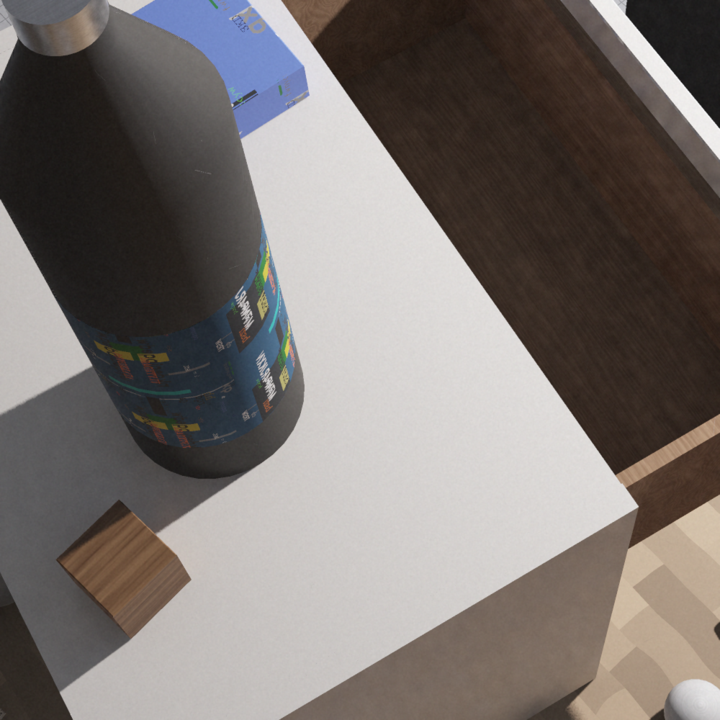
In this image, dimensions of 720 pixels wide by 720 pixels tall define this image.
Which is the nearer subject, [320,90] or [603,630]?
[320,90]

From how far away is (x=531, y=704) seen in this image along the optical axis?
0.976 meters

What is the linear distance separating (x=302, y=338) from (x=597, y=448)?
0.218 metres

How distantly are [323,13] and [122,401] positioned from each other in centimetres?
35.9

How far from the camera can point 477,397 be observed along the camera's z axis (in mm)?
748

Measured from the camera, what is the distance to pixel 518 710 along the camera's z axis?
0.970 metres

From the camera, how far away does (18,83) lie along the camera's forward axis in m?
0.506

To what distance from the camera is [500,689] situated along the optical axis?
2.919 feet

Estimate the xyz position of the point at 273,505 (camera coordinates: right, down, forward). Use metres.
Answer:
(-0.040, 0.067, 0.733)

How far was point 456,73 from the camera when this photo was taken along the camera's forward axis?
101.2 centimetres

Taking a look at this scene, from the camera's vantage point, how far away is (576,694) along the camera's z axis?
1016mm

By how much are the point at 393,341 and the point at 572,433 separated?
0.097 meters

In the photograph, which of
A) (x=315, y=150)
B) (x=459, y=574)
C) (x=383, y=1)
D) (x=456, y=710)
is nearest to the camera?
(x=459, y=574)

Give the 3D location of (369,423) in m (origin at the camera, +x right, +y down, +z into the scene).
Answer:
(0.004, 0.030, 0.746)

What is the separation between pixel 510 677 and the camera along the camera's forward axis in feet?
2.879

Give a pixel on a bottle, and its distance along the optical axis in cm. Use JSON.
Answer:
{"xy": [149, 232], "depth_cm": 53.3}

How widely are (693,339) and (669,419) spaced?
0.053 m

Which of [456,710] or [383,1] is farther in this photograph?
[383,1]
